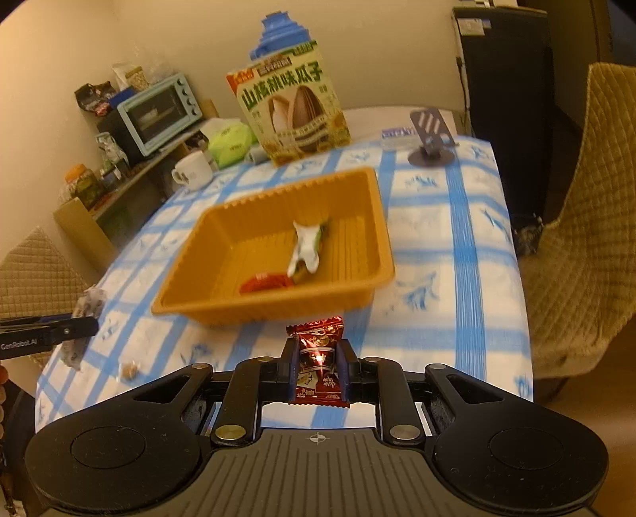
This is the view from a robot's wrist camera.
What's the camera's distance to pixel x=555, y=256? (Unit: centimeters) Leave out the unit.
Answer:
61.2
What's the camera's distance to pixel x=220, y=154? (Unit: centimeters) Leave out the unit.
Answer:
74.2
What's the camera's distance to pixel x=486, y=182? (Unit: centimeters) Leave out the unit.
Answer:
39.9
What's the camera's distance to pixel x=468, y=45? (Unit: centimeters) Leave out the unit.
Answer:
57.1
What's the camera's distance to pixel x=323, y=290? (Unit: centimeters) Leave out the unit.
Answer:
25.8
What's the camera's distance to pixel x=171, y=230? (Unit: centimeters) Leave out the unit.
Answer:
60.0
